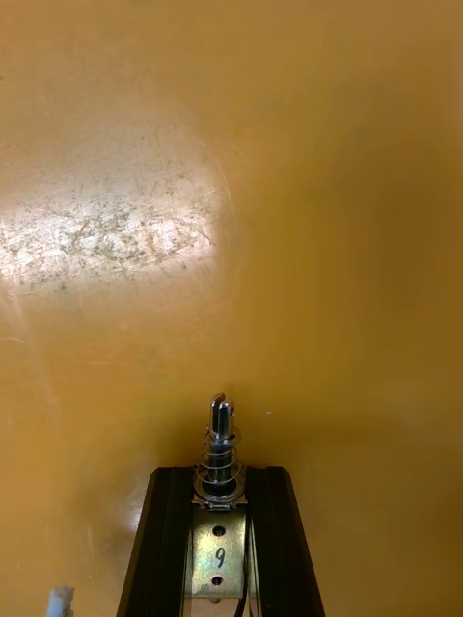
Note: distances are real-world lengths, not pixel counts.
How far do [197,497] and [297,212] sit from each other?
0.235ft

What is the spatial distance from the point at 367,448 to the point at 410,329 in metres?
0.034

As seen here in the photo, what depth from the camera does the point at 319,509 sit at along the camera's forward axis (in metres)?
0.104

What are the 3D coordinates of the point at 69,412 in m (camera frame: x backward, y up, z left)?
(-0.099, -0.030, 0.040)

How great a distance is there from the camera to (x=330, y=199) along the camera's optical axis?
3.45 inches

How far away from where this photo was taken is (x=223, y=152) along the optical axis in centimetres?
8.6

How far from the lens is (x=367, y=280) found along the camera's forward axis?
9.1cm

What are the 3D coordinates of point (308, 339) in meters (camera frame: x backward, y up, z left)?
(-0.094, -0.010, -0.021)

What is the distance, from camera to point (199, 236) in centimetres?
9.0

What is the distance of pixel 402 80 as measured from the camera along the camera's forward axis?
0.270ft

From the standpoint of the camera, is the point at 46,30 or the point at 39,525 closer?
the point at 46,30

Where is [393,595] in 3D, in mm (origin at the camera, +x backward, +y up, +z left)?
(-111, -87, -50)

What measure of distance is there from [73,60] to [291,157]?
53 millimetres

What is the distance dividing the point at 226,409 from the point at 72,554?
2.69 inches

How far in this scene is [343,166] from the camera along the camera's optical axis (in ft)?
0.282

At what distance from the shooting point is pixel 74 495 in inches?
4.12

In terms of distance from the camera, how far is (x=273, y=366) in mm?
96

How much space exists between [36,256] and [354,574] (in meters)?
0.124

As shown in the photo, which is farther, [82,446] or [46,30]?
[82,446]

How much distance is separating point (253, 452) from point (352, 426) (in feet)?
0.089
